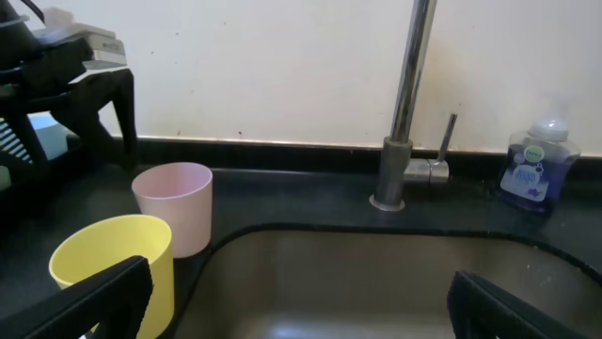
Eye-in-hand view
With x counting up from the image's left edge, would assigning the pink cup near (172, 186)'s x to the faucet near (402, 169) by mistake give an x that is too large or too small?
too small
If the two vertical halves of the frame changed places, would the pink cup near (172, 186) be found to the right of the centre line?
yes
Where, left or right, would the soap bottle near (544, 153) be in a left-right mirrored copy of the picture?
left
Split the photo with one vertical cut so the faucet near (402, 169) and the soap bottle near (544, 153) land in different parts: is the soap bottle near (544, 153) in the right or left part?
right
